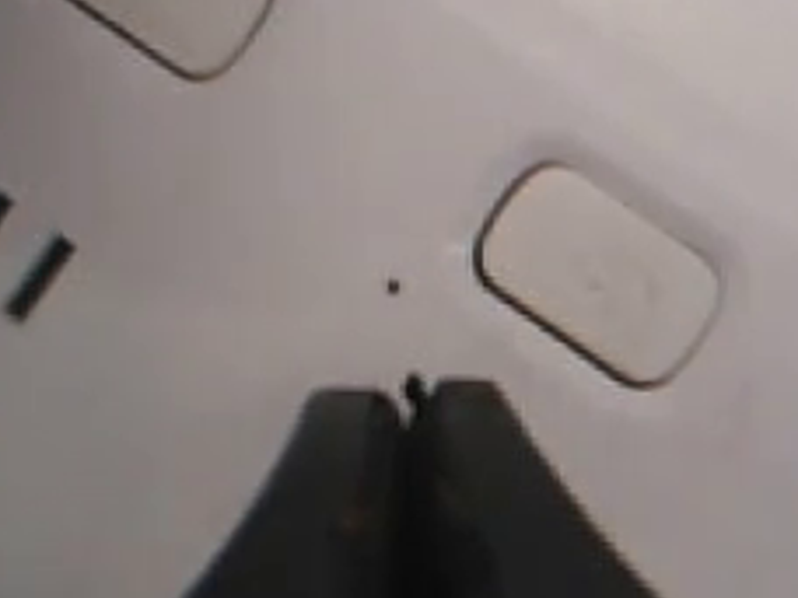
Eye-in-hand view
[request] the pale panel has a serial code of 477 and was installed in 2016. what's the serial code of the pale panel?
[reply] the pale panel's serial code is 477.
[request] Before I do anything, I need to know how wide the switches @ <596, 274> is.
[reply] 1.3 cm
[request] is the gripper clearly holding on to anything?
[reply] no, nothing clearly held
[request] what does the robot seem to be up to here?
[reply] probably going to press a button
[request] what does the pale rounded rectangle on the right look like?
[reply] a push button
